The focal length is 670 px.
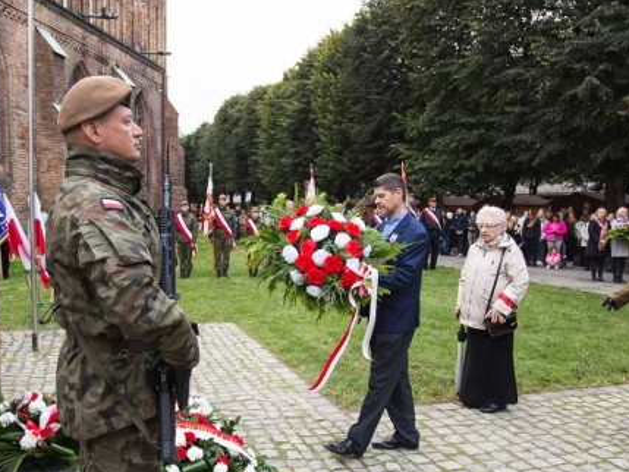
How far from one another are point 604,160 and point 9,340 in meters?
19.8

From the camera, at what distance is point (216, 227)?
18.6m

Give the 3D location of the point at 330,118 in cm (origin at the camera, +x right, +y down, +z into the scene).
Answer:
(90, -720, 4211)

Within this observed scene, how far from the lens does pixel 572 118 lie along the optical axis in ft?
73.5

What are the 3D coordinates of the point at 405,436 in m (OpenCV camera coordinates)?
(0.73, 1.64, 5.50)

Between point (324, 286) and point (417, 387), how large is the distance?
3188mm

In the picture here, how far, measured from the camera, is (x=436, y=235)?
20164mm

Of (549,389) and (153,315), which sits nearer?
(153,315)

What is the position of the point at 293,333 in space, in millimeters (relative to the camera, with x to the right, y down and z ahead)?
(-339, 1549, 10619)

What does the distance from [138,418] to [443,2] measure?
29.7m

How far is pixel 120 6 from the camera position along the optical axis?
3802 cm

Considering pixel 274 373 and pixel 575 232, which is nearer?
pixel 274 373

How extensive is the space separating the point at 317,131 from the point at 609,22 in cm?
2726

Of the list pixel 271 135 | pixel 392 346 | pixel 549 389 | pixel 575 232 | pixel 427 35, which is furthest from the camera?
pixel 271 135

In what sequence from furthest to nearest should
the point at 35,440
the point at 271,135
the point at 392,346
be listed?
the point at 271,135
the point at 392,346
the point at 35,440

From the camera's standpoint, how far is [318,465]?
5.15 meters

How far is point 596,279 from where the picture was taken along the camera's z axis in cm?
1967

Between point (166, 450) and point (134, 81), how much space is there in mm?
38605

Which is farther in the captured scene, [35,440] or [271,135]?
[271,135]

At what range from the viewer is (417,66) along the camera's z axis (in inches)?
1282

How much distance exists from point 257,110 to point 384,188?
6791cm

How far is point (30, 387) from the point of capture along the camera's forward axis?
7.19 meters

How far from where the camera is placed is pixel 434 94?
2945cm
